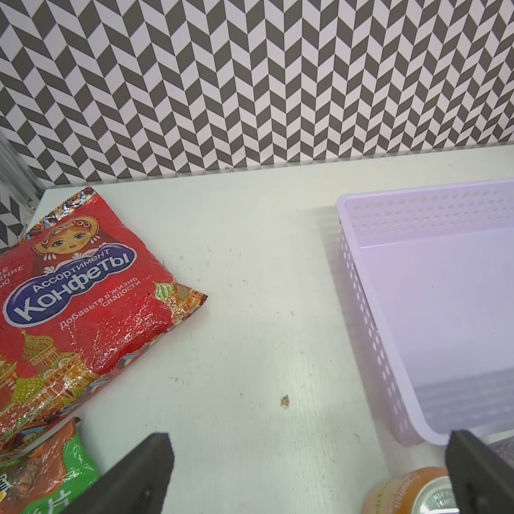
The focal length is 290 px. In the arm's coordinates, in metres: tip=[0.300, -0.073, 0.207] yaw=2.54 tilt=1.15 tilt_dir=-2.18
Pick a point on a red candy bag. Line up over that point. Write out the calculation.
Red candy bag: pixel (35, 325)
Where the gripper would land: (292, 491)
Error right in the image ~ -0.261 m
Error up in the image ~ 0.126 m
Image right, in the arm's axes = (cos(yaw), sin(yaw)) = (cos(2.54), sin(2.54)) = (-0.824, 0.566)
Image up, in the arm's axes = (-sin(yaw), cos(yaw)) = (-0.566, -0.824)
Move = error right * image right + error up * image up = -0.261 * (-0.824, 0.566) + 0.126 * (-0.566, -0.824) = (0.144, -0.252) m
Goal = tip + move = (0.300, -0.073) + (0.144, -0.252) = (0.444, -0.325) m
Length of the move = sqrt(0.144**2 + (-0.252)**2) = 0.290 m
Lined up to begin with (within 0.02 m)? 0.290 >= 0.02, so no
